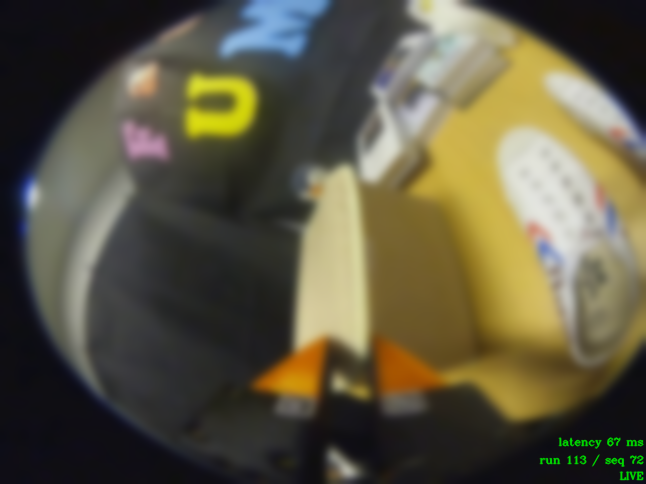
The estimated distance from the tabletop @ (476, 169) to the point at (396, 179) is sixteen centimetres.
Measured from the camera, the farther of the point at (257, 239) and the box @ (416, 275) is the point at (257, 239).
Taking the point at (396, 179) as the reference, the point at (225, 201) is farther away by seventy-one centimetres.
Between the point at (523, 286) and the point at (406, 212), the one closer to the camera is the point at (523, 286).
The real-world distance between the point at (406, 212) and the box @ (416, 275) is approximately ten centimetres.
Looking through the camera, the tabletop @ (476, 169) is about twenty-four centimetres away.
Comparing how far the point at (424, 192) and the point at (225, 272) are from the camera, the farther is the point at (225, 272).
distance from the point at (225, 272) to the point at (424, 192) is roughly eighty-eight centimetres
